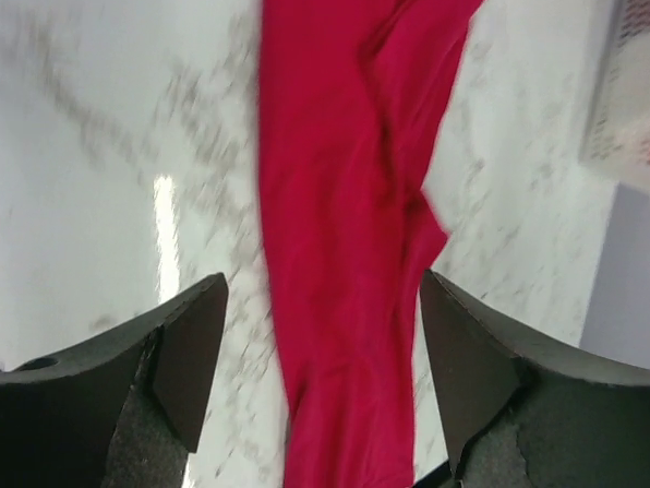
In the gripper's forward direction, the gap from the tips to the cloth at [364, 39] measures 20.6 cm.
For the fingers to line up with the cloth at [364, 39], the hand should shift 2.9 cm right.
